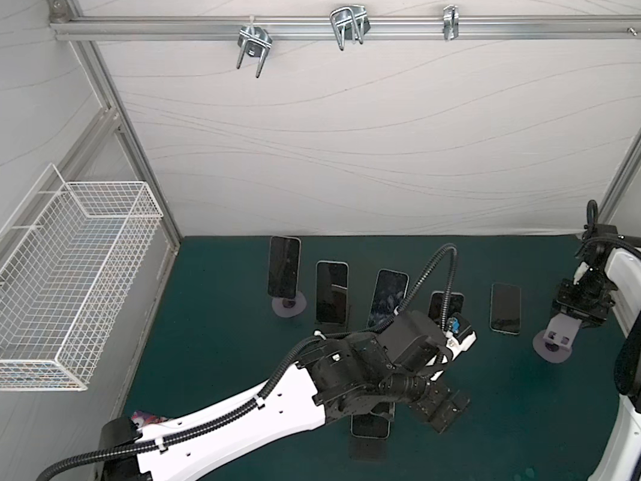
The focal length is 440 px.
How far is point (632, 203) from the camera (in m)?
1.129
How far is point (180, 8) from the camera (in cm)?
81.8
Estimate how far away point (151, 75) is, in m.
0.943
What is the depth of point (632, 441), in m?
0.603
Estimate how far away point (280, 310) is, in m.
1.086
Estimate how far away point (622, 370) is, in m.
0.601
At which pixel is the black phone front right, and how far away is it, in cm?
(506, 318), 106.5 cm
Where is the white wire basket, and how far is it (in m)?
(35, 316), 0.687 m
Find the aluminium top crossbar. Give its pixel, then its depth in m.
(68, 25), 0.791 m
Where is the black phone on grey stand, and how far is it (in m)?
(392, 281), 0.974 m
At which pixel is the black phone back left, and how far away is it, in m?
(282, 283), 1.023 m
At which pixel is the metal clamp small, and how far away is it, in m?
(451, 24), 0.806 m
